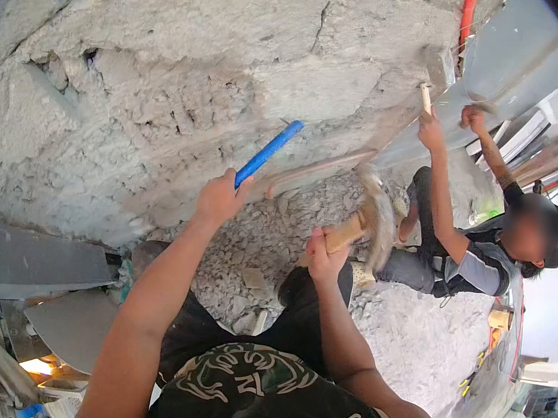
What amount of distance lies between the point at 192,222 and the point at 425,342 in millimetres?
1675

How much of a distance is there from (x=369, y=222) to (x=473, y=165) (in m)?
2.34

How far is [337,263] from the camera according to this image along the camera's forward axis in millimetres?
395

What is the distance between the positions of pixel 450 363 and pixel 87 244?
8.289 ft

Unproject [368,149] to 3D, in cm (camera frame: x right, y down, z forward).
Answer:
(43.4, -29.0, 101.7)

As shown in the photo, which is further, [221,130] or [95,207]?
[95,207]

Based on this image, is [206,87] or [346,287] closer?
[206,87]

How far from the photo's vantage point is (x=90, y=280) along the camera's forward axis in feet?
2.30

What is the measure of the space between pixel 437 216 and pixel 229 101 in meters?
0.65

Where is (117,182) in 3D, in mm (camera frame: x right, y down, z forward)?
(-445, -79, 511)

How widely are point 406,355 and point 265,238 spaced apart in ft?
4.09

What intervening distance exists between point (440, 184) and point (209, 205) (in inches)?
24.99

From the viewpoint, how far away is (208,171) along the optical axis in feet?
2.31

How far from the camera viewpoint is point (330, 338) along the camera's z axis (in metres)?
0.38

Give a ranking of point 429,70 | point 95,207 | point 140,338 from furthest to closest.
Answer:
point 95,207 > point 429,70 > point 140,338

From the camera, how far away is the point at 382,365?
108.0 centimetres

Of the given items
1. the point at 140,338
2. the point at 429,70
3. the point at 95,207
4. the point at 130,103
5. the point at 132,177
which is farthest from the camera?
the point at 95,207

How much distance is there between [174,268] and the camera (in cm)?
34.1

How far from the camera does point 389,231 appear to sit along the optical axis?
246 millimetres

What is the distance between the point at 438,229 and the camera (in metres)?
0.58

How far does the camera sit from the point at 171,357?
1.287 ft

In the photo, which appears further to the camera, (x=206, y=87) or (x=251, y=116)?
(x=251, y=116)

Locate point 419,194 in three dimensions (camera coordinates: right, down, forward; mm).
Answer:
(711, -80, 996)
